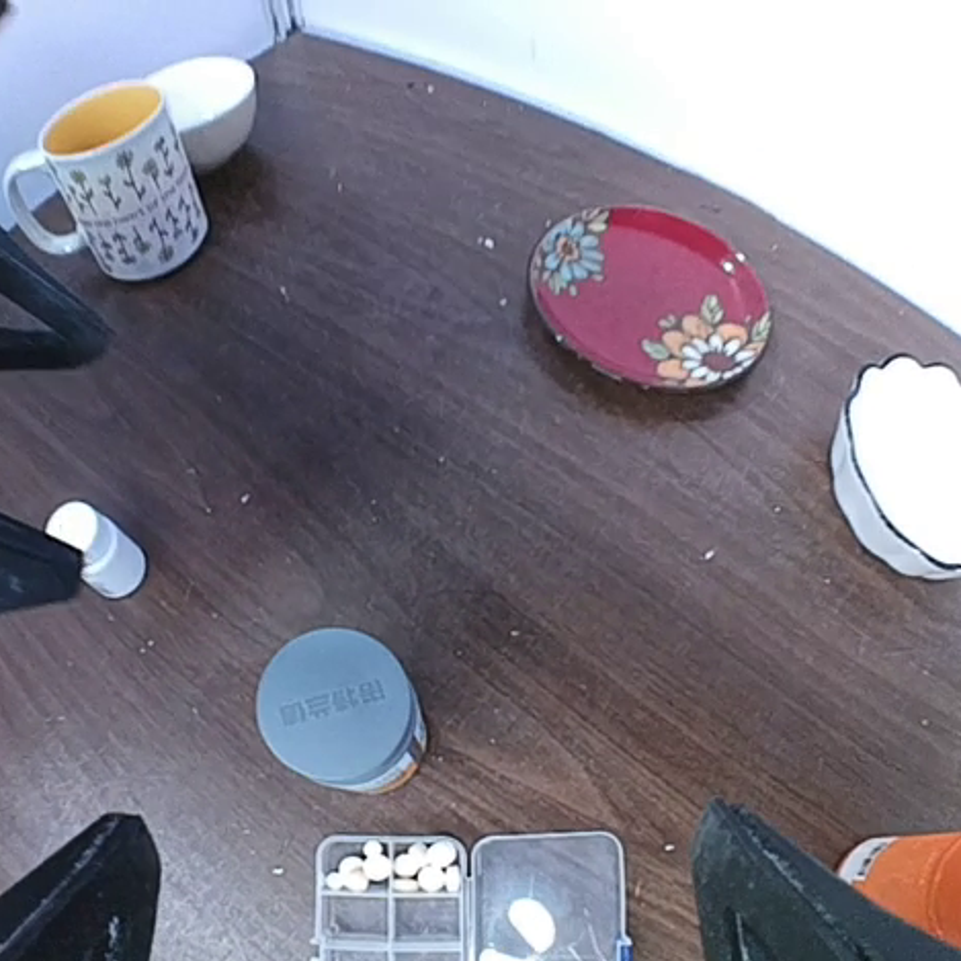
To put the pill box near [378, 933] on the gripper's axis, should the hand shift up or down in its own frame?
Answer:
Down.
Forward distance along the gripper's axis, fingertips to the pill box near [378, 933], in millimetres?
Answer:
About 100 mm.
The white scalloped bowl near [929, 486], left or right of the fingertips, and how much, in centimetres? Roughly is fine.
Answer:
Right by 31 cm.
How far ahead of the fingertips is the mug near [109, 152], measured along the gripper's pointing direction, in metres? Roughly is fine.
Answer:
About 0.34 m.
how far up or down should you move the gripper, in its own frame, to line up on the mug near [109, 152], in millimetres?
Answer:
Up by 127 mm.
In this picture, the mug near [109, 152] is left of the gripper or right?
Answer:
Left.
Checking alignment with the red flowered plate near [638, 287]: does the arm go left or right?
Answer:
Right.
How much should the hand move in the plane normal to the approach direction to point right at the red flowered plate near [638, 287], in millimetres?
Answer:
Right by 142 mm and up by 35 mm.
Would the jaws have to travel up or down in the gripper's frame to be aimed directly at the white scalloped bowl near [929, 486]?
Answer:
Down.
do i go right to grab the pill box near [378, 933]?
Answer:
No.
